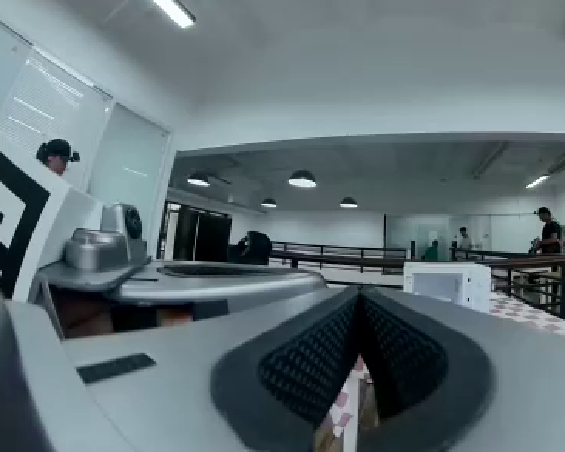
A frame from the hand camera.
nearest pick (the surface at (463, 40), the surface at (561, 179)) ... the surface at (463, 40)
farther from camera (the surface at (485, 213) vs the surface at (483, 48)) ... the surface at (485, 213)
the surface at (453, 196) to the surface at (463, 40) straight line ... 4.28 meters
the surface at (453, 196) observed depth ... 4.75 meters
